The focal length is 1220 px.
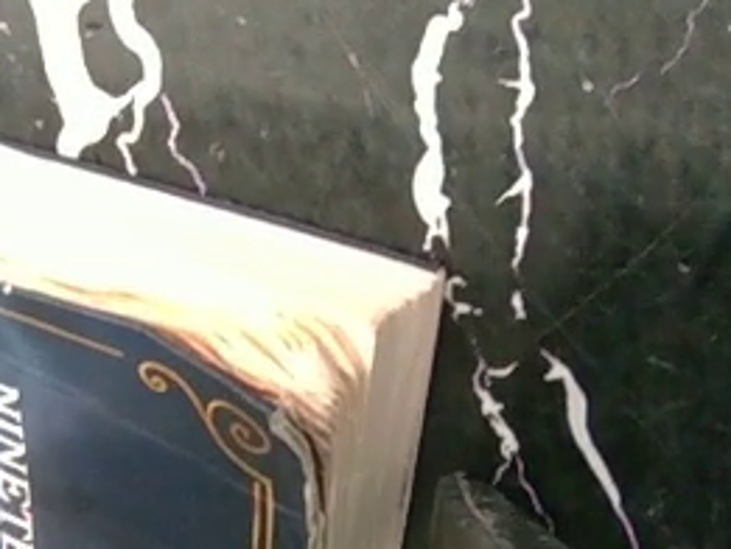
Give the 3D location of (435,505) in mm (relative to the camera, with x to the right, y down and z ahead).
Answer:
(8, 27, 141)

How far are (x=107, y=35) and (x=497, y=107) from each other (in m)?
0.054

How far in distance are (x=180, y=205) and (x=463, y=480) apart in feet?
0.170

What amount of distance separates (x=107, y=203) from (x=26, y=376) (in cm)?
2.6

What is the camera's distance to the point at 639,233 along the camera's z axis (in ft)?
0.432

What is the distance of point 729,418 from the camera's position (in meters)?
0.132

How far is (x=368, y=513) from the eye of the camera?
14.4 centimetres

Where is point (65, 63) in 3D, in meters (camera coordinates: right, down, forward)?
(-0.040, -0.028, 0.162)

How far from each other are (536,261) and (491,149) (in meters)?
0.013

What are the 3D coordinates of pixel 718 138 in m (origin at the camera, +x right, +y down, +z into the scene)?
(0.035, -0.013, 0.125)

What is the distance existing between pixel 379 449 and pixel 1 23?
7.9 cm

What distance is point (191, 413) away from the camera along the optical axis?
0.135 metres

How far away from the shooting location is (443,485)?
5.39 inches

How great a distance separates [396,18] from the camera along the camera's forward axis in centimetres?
13.8

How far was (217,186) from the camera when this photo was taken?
0.513 feet

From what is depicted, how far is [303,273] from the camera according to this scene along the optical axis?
14.3 cm

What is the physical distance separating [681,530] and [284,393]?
0.048 metres

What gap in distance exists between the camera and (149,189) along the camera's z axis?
162mm
